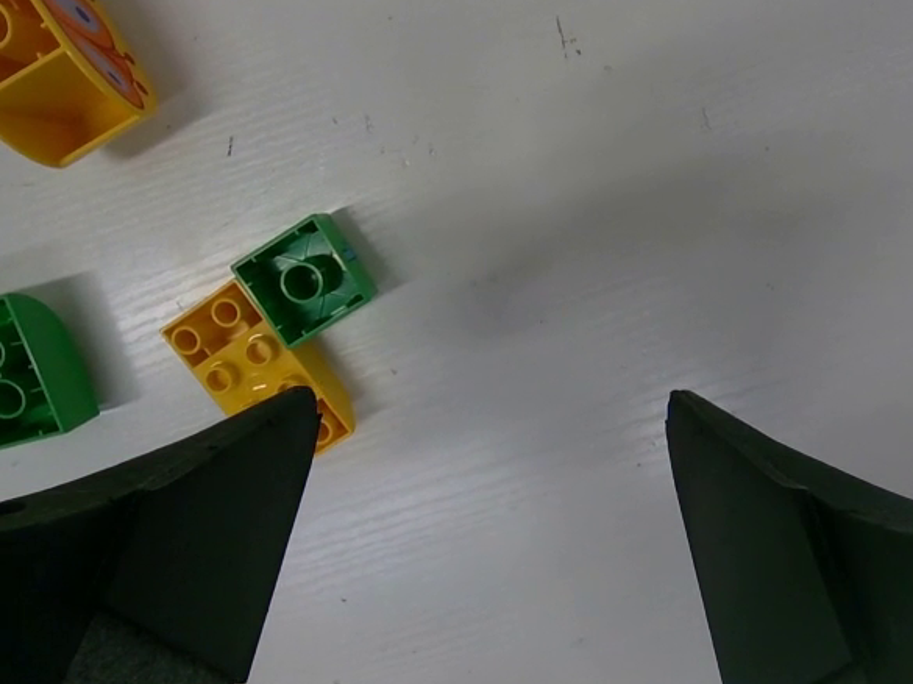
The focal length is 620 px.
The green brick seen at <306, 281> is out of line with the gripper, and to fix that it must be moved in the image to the right.
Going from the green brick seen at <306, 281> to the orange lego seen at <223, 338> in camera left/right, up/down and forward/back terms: 3 cm to the left, 2 cm down and 0 cm forward.
